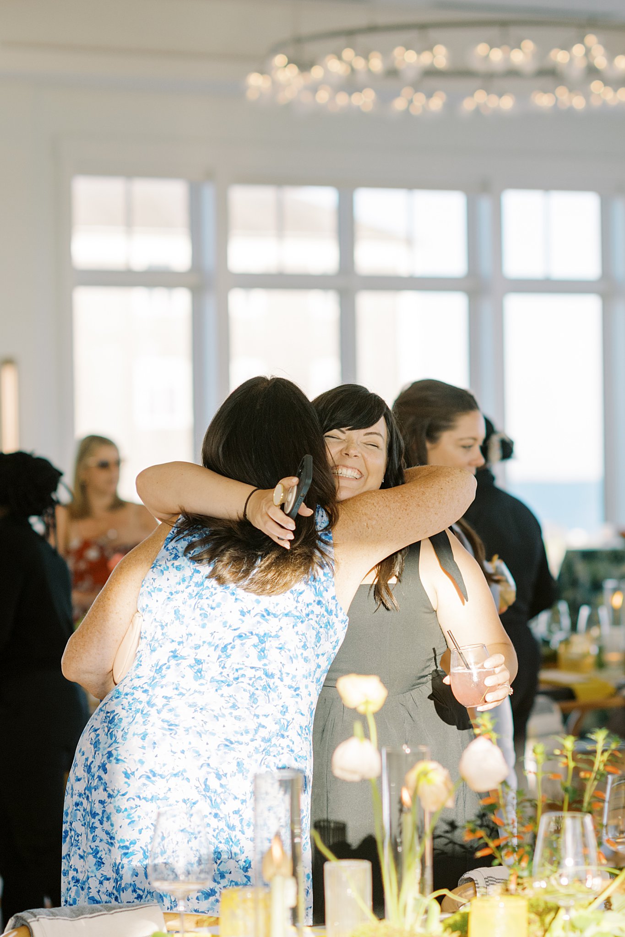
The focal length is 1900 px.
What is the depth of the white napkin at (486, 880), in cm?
278.8
